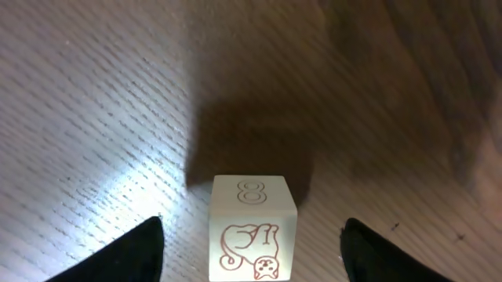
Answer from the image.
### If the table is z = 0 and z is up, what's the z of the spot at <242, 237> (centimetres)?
about 3.1 cm

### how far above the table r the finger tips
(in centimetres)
about 2.2 cm

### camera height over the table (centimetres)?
about 10.2 cm

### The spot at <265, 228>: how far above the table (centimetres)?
about 3.1 cm

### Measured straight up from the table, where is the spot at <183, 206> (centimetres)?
about 0.0 cm

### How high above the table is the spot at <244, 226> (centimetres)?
about 3.1 cm

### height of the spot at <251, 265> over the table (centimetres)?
about 3.1 cm

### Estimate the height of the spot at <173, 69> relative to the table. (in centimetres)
about 0.0 cm

